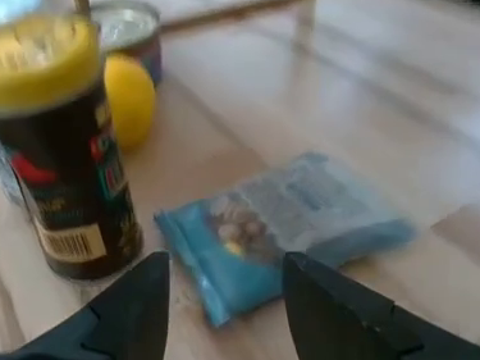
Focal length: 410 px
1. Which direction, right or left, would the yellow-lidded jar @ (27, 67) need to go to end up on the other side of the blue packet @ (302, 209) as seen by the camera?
Right.
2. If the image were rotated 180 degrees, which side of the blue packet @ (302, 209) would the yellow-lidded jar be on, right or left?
Right.
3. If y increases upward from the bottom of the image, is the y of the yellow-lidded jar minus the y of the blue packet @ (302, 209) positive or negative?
Positive.
